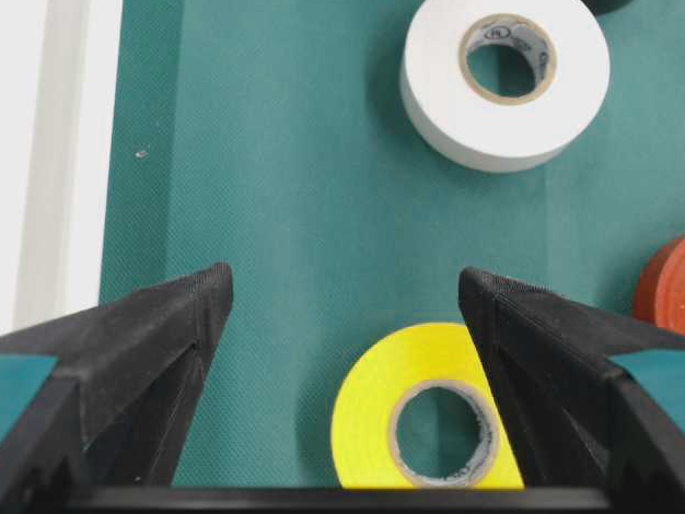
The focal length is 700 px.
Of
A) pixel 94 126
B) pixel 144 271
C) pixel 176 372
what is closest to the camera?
pixel 176 372

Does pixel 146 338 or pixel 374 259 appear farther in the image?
pixel 374 259

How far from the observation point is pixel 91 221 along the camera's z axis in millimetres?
213

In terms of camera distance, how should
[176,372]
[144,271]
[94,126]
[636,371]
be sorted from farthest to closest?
[144,271] → [94,126] → [176,372] → [636,371]

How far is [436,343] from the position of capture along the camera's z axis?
0.236 meters

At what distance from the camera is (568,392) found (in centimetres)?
9.6

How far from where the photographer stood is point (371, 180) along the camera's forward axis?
0.863ft

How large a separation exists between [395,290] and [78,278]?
110mm

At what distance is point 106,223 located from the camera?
255 mm

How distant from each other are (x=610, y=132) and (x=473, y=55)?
0.201 feet

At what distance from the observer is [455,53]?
25.7 centimetres

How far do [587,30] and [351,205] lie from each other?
10.9cm

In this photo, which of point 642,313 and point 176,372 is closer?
point 176,372

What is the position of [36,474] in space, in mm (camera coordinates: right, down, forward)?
(-30, 21, 68)

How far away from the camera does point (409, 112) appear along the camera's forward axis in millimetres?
264

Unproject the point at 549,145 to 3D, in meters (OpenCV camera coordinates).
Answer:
(0.074, -0.040, 0.251)

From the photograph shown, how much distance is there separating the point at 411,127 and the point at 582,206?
71 millimetres

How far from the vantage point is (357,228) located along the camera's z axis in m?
0.259

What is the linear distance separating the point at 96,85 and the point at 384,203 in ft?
0.356

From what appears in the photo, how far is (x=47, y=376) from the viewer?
7.9 cm

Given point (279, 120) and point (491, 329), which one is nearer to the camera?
point (491, 329)

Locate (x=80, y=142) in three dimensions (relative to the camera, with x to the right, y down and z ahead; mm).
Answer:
(-81, -36, 214)

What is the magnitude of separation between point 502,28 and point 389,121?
56 millimetres
